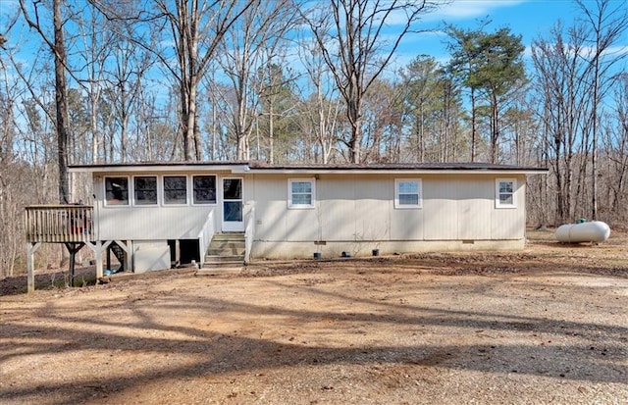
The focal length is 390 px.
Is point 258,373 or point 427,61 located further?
point 427,61

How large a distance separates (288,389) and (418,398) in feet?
3.82

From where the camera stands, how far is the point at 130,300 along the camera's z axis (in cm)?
820

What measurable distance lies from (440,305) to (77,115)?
94.4ft

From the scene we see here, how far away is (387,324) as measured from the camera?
5.74 metres

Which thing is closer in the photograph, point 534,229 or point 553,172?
point 534,229

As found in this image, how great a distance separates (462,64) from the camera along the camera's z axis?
2536 centimetres

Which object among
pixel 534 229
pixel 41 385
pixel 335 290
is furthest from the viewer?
pixel 534 229

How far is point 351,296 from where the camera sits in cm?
771

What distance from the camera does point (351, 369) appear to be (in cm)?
407

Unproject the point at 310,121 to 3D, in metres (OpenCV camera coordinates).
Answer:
(-0.27, -6.45, 31.20)

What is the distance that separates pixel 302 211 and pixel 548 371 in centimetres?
973

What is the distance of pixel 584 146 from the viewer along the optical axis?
24.6m

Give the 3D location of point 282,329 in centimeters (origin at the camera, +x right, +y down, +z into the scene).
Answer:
(-46, 185, 572)

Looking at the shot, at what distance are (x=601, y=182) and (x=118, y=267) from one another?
29.6 m

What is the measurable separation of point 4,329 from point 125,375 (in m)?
3.80

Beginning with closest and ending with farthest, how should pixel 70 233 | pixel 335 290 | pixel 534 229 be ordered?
pixel 335 290
pixel 70 233
pixel 534 229

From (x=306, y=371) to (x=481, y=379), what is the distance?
1698 millimetres

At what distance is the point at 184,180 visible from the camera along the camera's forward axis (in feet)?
41.5

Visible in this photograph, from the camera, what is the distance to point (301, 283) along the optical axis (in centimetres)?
915

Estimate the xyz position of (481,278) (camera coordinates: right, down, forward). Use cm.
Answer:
(391, 177, 920)

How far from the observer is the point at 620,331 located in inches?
199

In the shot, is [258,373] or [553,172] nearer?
[258,373]
